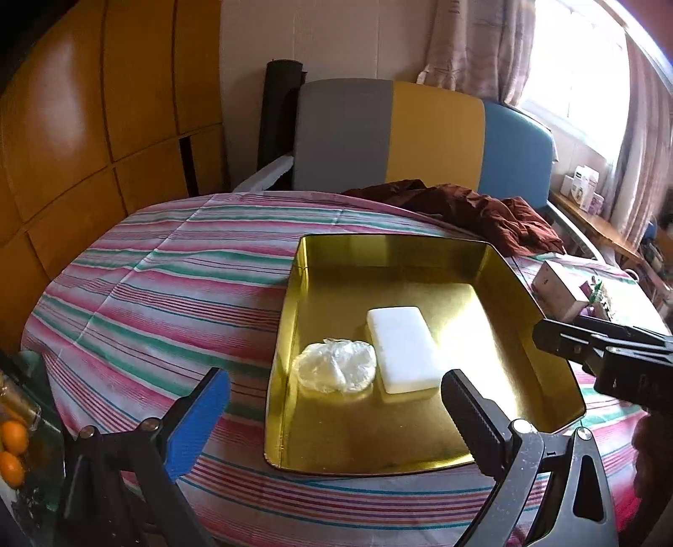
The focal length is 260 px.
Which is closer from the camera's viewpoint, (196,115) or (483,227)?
(483,227)

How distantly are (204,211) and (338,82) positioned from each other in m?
0.708

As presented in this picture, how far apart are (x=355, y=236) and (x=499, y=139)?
94.5cm

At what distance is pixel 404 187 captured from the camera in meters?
0.598

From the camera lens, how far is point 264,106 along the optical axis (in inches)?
33.84

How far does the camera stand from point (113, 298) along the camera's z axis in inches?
11.93

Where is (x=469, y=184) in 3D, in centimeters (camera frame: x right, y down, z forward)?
(52.8, -43.4, 85.9)

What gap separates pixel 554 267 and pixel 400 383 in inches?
13.45

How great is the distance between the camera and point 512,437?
58 millimetres

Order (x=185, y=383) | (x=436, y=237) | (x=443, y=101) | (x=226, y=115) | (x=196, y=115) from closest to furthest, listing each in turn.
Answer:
(x=185, y=383) < (x=436, y=237) < (x=443, y=101) < (x=196, y=115) < (x=226, y=115)

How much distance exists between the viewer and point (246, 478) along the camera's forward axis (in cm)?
15.9

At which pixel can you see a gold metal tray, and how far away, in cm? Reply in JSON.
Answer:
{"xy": [496, 295], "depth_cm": 31.0}

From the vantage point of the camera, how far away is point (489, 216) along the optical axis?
0.401 m

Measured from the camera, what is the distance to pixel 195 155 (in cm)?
96.7

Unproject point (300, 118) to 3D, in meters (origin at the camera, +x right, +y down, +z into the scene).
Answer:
(-0.135, -0.674, 0.817)

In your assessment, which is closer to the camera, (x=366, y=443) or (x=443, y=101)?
(x=366, y=443)

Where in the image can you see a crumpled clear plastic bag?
(337, 365)

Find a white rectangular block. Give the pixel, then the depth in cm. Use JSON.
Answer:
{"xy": [402, 349], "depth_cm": 23.0}

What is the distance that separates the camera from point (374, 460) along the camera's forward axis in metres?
0.174

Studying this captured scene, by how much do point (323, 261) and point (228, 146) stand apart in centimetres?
119.4
